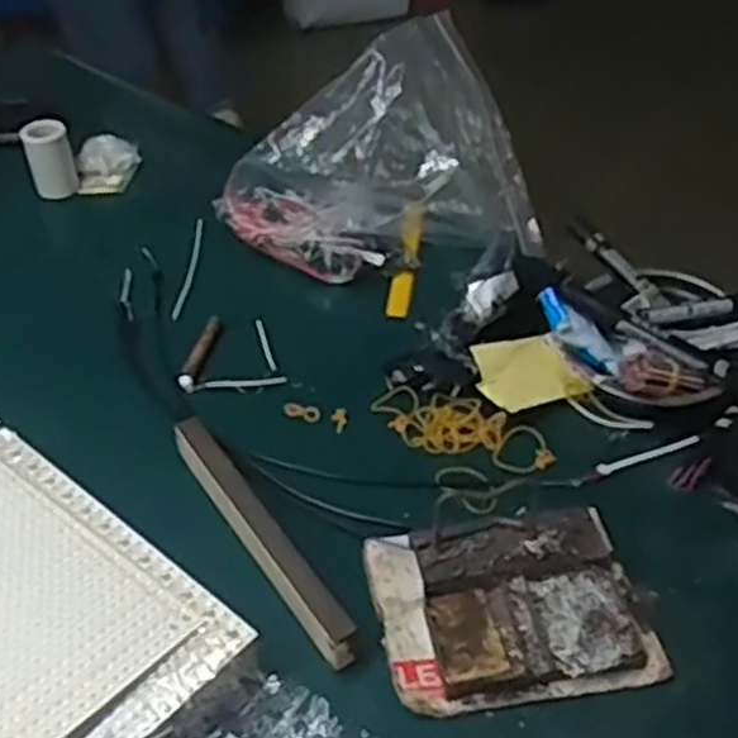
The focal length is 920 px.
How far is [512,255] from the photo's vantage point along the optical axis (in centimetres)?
71.0

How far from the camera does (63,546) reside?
0.511 m

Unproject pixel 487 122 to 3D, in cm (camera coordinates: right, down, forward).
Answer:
(10.3, -21.3, 80.3)

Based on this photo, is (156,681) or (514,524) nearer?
(156,681)

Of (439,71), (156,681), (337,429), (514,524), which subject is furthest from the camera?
(439,71)

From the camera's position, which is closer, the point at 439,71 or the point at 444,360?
the point at 444,360

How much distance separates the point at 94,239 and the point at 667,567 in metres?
0.569

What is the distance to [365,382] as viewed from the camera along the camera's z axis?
67.2 cm

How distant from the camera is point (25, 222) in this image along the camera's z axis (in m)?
0.864

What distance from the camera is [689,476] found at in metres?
0.589

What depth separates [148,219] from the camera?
0.848 m

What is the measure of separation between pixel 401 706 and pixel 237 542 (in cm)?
14.8

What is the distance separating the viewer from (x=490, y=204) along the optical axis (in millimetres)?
811

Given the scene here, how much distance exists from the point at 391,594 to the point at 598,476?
162 millimetres

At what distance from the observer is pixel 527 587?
1.731 ft

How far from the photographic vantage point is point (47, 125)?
0.828 metres

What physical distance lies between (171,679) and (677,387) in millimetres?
362

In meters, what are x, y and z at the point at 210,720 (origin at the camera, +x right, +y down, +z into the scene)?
(-0.078, 0.173, 0.448)

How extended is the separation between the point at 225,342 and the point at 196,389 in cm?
4.9

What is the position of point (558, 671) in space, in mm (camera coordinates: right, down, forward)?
(101, 161, 489)

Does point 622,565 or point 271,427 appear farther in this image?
point 271,427

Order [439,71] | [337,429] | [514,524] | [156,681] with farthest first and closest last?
[439,71]
[337,429]
[514,524]
[156,681]

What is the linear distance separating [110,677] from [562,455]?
319 mm
